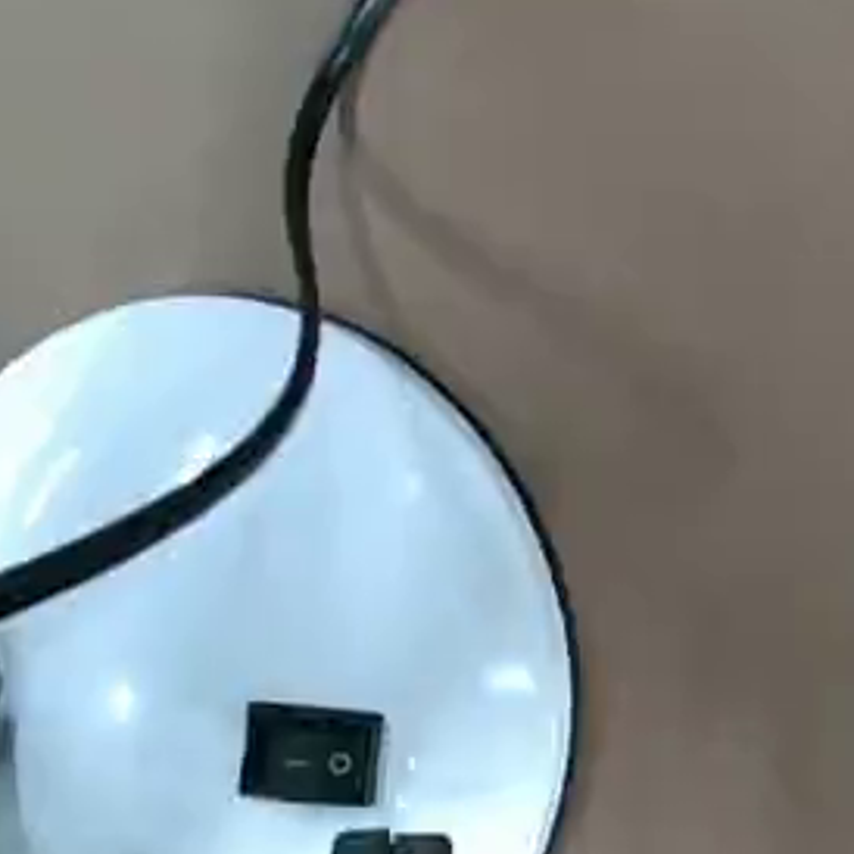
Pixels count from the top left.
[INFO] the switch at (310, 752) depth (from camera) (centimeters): 20.3
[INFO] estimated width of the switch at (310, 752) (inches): 0.6
